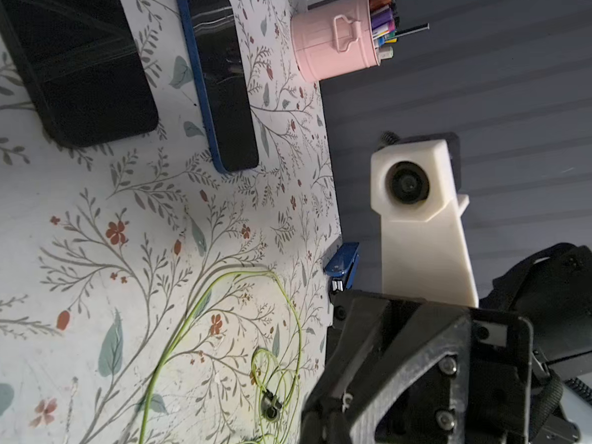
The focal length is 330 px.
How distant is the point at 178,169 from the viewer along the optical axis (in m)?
0.25

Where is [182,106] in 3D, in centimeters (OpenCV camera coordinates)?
(-8.5, -8.1, 26.7)

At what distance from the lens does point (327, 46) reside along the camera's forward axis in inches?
19.24

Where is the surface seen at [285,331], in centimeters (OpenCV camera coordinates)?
(-1.0, 11.7, 37.9)

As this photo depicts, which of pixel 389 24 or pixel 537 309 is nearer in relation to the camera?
pixel 537 309

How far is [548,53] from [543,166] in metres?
0.17

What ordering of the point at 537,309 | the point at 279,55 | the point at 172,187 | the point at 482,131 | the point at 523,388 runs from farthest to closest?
the point at 482,131
the point at 279,55
the point at 172,187
the point at 537,309
the point at 523,388

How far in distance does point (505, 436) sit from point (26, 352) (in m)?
0.21

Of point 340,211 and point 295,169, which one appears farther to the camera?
point 340,211

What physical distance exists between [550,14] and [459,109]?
0.18 m

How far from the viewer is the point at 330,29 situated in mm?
481

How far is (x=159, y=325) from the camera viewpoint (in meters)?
0.22

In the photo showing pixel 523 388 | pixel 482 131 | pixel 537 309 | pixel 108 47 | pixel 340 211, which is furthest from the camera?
pixel 340 211

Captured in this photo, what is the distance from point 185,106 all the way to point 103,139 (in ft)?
0.28

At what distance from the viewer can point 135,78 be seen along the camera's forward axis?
0.22 metres

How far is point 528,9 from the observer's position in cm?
53.7

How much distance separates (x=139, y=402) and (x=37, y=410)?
56mm

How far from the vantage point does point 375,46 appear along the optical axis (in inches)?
18.80

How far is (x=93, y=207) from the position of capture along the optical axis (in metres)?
0.19

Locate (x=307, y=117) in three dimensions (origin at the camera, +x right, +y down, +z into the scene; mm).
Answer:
(21, -151, 536)

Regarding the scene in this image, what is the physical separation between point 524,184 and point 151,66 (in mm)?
600

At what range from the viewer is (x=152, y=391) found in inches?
8.16

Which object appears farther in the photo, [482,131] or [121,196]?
[482,131]
